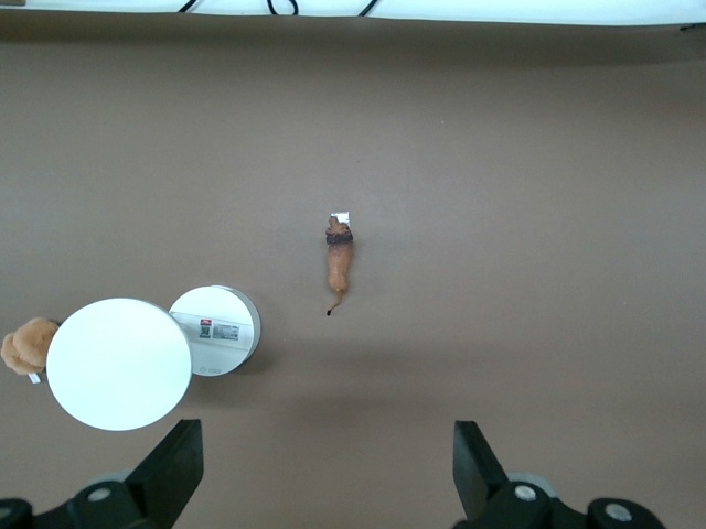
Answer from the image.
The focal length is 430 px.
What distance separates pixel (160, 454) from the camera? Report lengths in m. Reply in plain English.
The distance from the camera to pixel (160, 454) is 0.124 m.
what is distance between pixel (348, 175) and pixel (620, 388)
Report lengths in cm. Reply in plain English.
The straight-line distance between pixel (348, 175) and pixel (620, 388) is 47.1 cm.
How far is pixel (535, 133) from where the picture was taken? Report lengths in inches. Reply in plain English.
Pixel (535, 133) appears at a camera distance of 22.8 in.
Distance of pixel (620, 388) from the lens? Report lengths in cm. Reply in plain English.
In camera coordinates, pixel (620, 388) has a depth of 57.8 cm.
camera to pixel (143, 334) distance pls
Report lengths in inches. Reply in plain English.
Pixel (143, 334) appears at a camera distance of 14.7 in.
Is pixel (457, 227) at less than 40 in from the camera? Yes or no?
Yes
